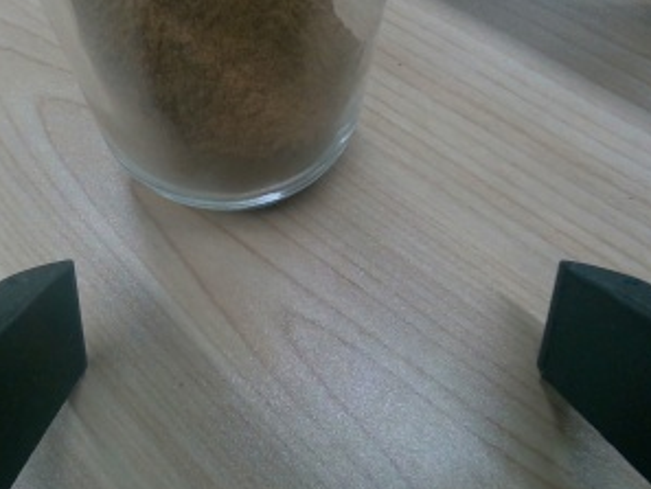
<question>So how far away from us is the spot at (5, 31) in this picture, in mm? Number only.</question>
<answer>101</answer>
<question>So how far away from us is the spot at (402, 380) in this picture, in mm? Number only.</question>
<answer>75</answer>
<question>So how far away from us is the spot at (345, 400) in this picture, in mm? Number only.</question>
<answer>73</answer>
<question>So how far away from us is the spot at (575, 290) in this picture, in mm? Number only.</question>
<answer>64</answer>
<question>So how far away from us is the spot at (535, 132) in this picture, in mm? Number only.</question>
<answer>99</answer>
